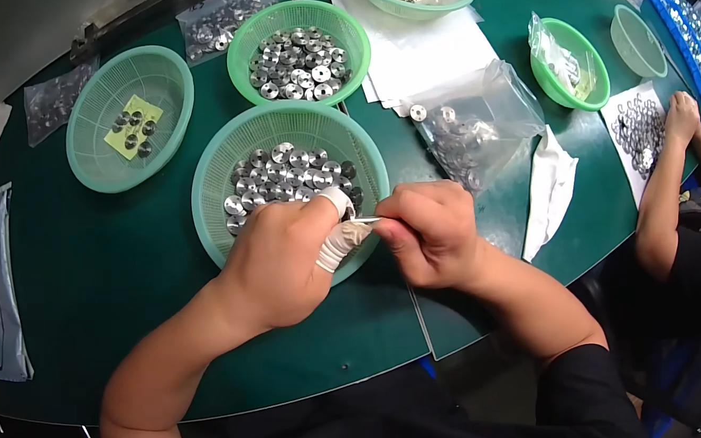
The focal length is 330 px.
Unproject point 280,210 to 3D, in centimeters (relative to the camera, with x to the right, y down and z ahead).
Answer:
(-4.7, -0.5, 21.4)

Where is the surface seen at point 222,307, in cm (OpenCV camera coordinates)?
(-9.2, 6.6, 21.7)

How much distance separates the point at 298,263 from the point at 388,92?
10.69 inches

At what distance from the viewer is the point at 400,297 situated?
1.157 ft

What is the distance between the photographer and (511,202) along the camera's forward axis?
14.98 inches

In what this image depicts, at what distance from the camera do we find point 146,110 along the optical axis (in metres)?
0.351

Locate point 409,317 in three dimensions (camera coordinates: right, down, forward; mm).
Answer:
(66, 112, 352)

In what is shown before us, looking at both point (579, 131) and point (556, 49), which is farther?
point (579, 131)

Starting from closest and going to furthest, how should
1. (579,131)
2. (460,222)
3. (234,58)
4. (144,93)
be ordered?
(460,222) < (234,58) < (144,93) < (579,131)

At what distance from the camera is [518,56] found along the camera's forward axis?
414mm

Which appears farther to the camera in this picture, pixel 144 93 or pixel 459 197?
pixel 144 93

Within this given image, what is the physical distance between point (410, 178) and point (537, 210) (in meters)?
0.183

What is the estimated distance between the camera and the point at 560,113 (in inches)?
16.93

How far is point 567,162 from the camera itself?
38.5 cm

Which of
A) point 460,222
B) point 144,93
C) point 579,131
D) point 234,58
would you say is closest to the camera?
point 460,222

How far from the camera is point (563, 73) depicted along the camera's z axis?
38.7cm

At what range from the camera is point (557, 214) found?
0.381m

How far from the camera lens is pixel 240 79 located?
327 millimetres

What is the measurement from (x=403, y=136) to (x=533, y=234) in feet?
0.705

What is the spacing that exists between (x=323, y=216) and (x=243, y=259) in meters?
0.063

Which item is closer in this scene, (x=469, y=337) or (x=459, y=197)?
(x=459, y=197)

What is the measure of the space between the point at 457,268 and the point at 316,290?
0.111m

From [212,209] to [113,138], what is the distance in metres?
0.205
